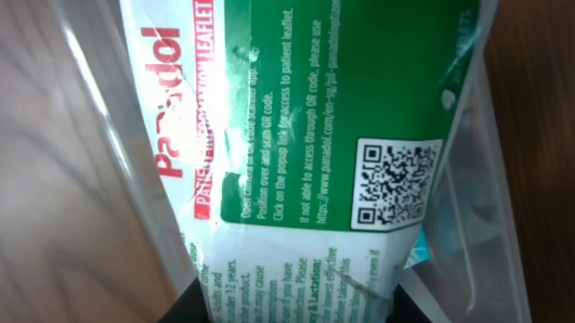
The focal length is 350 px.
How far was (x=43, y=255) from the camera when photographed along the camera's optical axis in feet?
0.754

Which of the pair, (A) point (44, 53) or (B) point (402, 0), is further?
(A) point (44, 53)

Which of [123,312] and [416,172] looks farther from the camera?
[123,312]

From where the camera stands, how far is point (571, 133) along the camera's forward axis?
0.781ft

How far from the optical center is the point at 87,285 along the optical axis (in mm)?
237

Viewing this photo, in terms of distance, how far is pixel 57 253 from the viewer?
0.755 feet

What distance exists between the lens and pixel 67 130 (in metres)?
0.212

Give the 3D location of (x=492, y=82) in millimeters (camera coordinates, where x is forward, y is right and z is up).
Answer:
(226, 135, 52)

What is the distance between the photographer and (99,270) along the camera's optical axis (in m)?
0.235

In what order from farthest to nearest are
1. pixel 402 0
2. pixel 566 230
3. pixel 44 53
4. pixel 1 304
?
pixel 566 230, pixel 1 304, pixel 44 53, pixel 402 0

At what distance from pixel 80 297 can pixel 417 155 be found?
259 mm

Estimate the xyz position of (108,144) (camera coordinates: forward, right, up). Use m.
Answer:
(0.216, -0.109, 0.010)

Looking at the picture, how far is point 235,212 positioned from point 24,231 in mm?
230

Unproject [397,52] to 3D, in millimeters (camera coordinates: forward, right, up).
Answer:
(51, 16, 16)

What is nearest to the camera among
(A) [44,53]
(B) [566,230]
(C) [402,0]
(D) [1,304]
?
(C) [402,0]

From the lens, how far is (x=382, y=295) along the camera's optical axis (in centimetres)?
6.3

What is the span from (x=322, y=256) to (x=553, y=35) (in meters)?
0.252

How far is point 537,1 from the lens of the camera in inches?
8.44

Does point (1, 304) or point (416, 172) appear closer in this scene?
point (416, 172)

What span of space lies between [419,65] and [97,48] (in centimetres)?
20.5

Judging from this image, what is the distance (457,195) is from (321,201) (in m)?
0.217

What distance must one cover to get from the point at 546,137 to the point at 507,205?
0.054 metres

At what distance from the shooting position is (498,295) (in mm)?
266
